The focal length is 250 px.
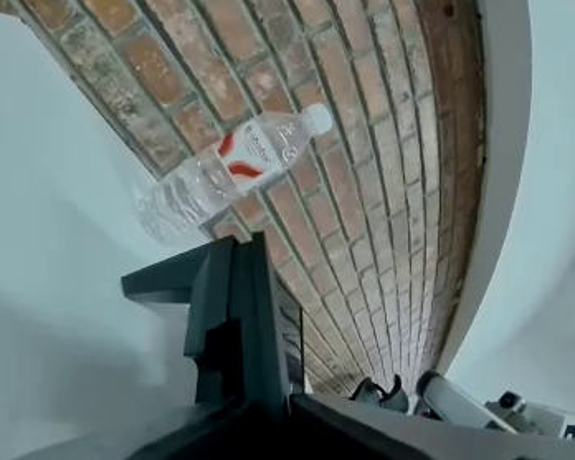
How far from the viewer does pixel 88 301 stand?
0.394ft

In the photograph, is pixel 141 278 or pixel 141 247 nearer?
pixel 141 278

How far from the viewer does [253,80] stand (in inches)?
13.82

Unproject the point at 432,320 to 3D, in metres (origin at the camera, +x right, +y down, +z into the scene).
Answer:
(0.720, 0.418, 1.097)

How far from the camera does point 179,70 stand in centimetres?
30.6

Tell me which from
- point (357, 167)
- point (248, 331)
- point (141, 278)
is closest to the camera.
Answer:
point (248, 331)

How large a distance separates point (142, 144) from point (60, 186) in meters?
0.209

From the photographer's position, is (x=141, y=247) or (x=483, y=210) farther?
(x=483, y=210)

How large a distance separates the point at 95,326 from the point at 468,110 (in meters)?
0.753

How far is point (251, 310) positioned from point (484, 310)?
49.33 inches

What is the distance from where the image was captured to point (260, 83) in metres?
0.357

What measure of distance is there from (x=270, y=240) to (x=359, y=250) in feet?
0.815

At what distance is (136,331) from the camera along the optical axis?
0.144 meters

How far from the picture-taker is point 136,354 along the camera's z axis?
0.426ft

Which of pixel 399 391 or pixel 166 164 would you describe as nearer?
pixel 166 164

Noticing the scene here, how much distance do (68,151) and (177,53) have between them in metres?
0.208

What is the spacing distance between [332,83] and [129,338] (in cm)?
44.2

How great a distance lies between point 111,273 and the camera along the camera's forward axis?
0.512ft

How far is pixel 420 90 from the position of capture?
1.484ft

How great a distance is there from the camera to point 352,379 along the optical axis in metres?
1.167

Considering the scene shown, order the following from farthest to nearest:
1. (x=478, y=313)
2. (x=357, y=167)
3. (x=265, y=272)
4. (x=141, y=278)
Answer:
1. (x=478, y=313)
2. (x=357, y=167)
3. (x=141, y=278)
4. (x=265, y=272)

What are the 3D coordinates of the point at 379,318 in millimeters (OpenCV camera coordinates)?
(347, 319, 869)

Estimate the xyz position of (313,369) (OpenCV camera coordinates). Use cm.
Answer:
(11.4, 56.4, 91.6)
